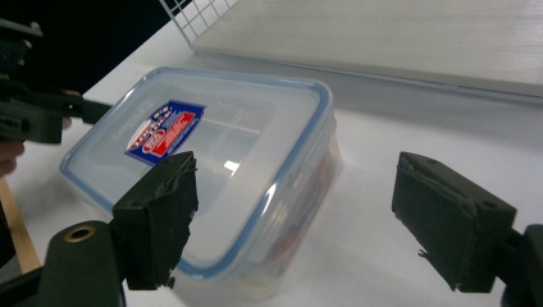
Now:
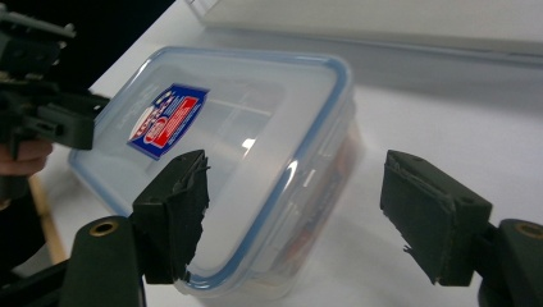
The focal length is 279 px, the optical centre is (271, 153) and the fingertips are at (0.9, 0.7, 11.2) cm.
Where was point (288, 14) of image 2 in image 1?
[274, 45]
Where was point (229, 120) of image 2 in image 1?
[223, 136]
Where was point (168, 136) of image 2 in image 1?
[167, 146]
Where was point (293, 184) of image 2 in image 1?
[284, 186]
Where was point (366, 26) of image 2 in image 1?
[344, 58]
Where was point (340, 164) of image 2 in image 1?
[322, 174]
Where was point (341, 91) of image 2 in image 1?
[324, 110]
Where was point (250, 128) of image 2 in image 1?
[241, 146]
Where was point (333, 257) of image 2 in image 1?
[317, 259]
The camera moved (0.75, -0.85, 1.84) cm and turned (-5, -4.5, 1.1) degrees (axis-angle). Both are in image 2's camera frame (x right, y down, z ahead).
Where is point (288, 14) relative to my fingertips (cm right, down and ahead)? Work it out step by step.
Match in image 1: (274, 45)
Lens distortion: small
With the camera's turn undone = (274, 45) rotated by (5, 4.5, -1.1) degrees = (294, 15)
Parallax in x = 294 - 288 = 6 px, too small to triangulate
Depth by eye ≈ 28.2 cm
Right of the camera = (x - centre x) · depth / focal length = (288 - 271) · 28.2 / 279 = 1.7 cm
Down from the camera = (y - centre y) · depth / focal length = (14 - 153) · 28.2 / 279 = -14.0 cm
Offset = (right, down, depth) - fingertips = (1.7, -14.0, 28.2) - (0.9, 0.7, 11.2) = (0.8, -14.7, 17.0) cm
Is that point where the fingertips would close? no
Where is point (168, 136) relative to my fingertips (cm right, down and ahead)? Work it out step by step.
Match in image 1: (167, 146)
Lens distortion: small
With the camera's turn undone = (167, 146) rotated by (5, 4.5, -1.1) degrees = (190, 124)
Parallax in x = 190 - 168 = 22 px
Pixels from centre = 190 - 271 = -81 px
Depth = (focal length · move right - pixels from centre · move ahead) / parallax = (279 · 0.75 - (-81) · 1.84) / 22 = (209.25 - (-149.04)) / 22 = 358.29 / 22 = 16.3 cm
Right of the camera = (x - centre x) · depth / focal length = (168 - 271) · 16.3 / 279 = -6.0 cm
Down from the camera = (y - centre y) · depth / focal length = (136 - 153) · 16.3 / 279 = -1.0 cm
Offset = (right, down, depth) - fingertips = (-6.0, -1.0, 16.3) - (0.9, 0.7, 11.2) = (-6.9, -1.7, 5.1) cm
Is that point where the fingertips would close? no
